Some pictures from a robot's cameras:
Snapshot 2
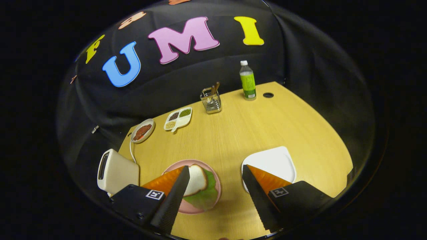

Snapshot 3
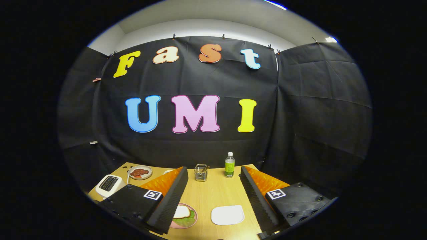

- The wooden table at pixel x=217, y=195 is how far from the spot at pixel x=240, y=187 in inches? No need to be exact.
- 6 in
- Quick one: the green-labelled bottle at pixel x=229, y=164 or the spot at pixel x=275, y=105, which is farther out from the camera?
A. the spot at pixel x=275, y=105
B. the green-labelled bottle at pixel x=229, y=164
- A. the spot at pixel x=275, y=105
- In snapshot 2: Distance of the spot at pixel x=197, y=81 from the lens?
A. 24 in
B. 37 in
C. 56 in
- A. 24 in
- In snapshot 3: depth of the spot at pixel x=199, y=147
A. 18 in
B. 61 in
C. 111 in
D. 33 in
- D. 33 in
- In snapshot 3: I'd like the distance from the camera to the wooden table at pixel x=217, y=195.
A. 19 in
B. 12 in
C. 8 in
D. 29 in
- A. 19 in
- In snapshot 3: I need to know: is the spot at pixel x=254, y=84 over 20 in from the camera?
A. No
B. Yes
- B. Yes
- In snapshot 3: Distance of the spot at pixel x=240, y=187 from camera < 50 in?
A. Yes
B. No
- A. Yes
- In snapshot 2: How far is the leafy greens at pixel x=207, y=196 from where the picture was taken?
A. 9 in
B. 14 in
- A. 9 in
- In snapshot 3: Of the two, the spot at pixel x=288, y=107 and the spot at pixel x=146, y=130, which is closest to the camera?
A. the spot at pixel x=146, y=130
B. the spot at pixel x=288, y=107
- A. the spot at pixel x=146, y=130
